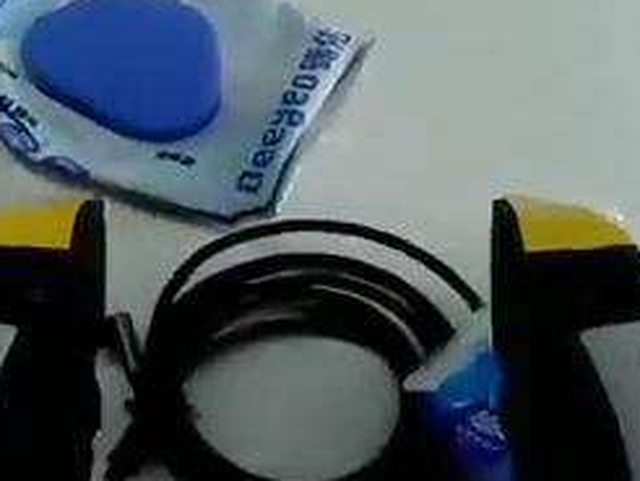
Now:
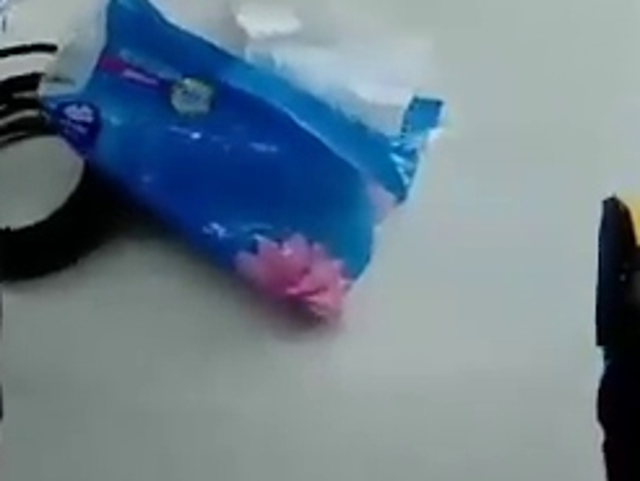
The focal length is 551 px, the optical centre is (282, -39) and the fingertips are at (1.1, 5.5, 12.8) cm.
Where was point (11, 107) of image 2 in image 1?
[295, 297]
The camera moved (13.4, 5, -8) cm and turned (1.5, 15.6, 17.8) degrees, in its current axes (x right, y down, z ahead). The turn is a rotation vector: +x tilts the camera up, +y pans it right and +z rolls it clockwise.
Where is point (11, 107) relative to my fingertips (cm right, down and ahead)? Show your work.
Match in image 1: (295, 297)
Lens distortion: too large to triangulate
Depth ~ 24.8 cm
Right of the camera ~ -13.7 cm
Down from the camera ~ 7.5 cm
Offset = (right, down, depth) - fingertips = (-13.7, 7.5, 24.8) - (1.1, 5.5, 12.8) = (-14.8, 2.0, 12.0) cm
Between the fingers? no
